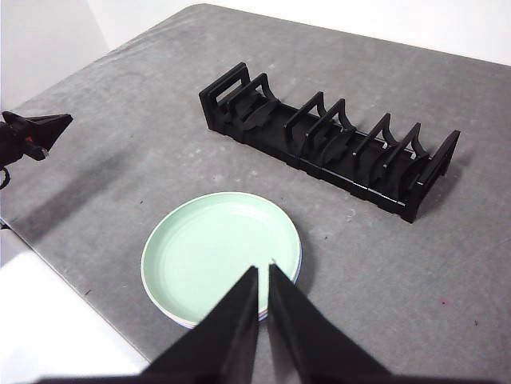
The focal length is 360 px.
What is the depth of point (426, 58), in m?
0.746
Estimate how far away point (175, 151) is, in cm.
65.6
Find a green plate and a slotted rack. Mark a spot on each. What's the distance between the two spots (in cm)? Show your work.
Green plate: at (201, 248), depth ≈ 50.0 cm
Slotted rack: at (386, 174), depth ≈ 47.7 cm
Offset across the image ≈ 26.8 cm
Depth offset = 50.0 - 47.7 = 2.3 cm
Straight-line distance = √(offset across the image² + depth offset²) = √(26.8² + 2.3²) = 26.9 cm
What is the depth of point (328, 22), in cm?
88.4
